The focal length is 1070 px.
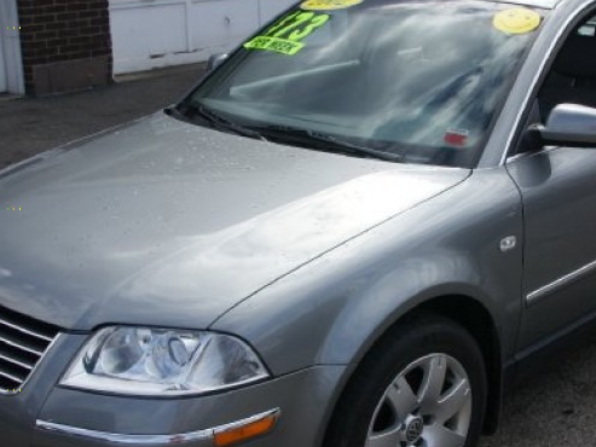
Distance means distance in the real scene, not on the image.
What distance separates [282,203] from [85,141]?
3.89 feet

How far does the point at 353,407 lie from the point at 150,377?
1.86ft

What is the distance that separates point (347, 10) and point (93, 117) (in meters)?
4.91

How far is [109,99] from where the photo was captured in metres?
9.53

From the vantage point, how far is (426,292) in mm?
3050

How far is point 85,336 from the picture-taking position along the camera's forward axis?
2.78m

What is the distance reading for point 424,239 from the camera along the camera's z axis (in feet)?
10.2

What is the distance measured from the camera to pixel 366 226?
3053mm

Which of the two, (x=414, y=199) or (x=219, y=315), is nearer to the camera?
(x=219, y=315)

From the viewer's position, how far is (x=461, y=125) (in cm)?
356

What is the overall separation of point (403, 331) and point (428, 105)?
38.0 inches

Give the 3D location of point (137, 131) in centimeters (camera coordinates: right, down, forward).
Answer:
(-60, -35, 408)

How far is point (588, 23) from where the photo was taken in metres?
4.00

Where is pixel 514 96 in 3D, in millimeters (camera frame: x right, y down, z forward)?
(734, -433, 3581)

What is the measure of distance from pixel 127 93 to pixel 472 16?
6.21 meters

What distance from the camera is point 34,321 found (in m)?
2.87

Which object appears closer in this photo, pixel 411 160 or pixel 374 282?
pixel 374 282

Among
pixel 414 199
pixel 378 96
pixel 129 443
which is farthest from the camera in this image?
pixel 378 96

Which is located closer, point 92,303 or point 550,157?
point 92,303

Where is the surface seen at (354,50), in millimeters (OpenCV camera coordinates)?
(217, -656, 4048)

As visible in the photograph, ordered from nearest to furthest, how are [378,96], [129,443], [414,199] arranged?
[129,443] < [414,199] < [378,96]

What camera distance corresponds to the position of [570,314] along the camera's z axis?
12.4 feet

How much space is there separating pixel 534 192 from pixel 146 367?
1468mm
